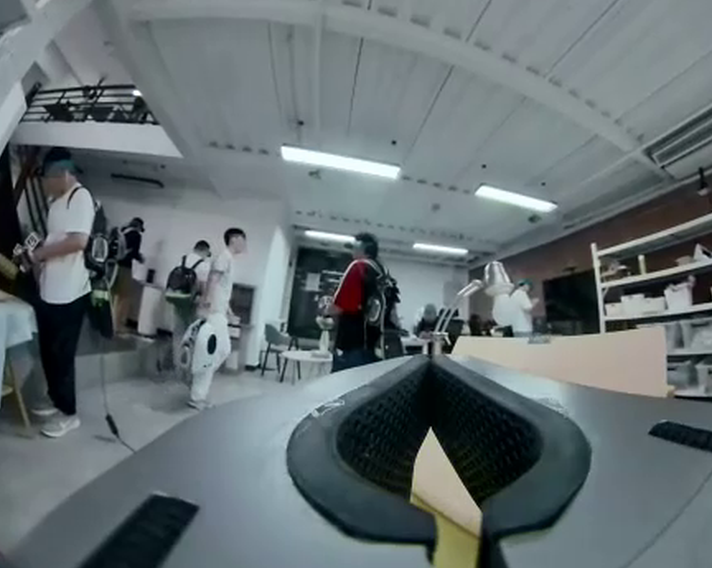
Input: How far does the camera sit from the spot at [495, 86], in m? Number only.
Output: 1.426
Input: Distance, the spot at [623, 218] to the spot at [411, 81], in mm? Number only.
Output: 3674
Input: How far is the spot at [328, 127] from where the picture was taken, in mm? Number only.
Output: 2385
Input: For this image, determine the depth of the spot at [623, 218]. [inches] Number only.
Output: 88.8
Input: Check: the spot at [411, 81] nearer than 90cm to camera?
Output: Nope
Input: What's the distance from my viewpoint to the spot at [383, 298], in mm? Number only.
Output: 1730
